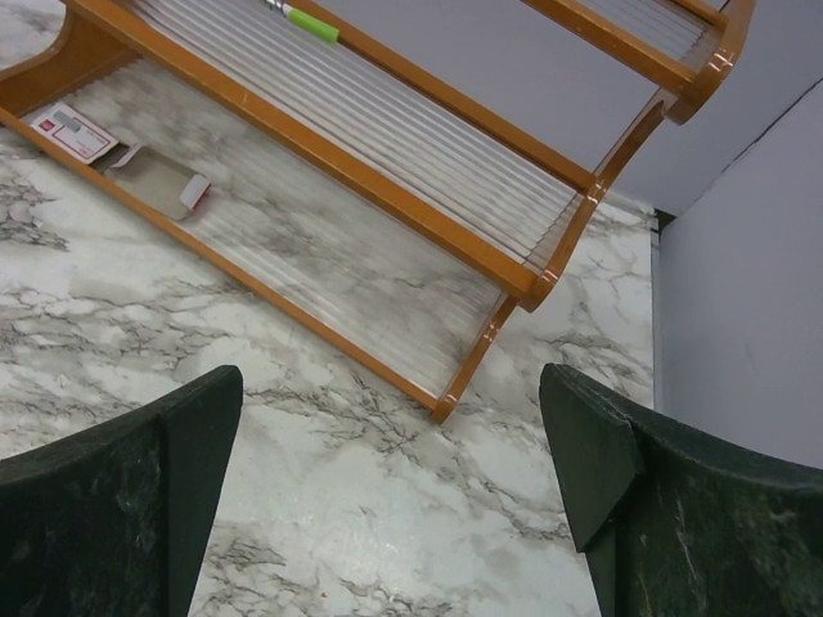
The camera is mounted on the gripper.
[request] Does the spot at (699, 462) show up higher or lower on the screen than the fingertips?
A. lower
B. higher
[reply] A
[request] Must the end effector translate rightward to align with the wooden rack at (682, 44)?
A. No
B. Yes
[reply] B
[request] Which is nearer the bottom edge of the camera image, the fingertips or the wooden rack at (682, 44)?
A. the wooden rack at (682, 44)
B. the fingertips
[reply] B
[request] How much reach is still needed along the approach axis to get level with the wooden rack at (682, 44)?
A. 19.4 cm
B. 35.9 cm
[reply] A
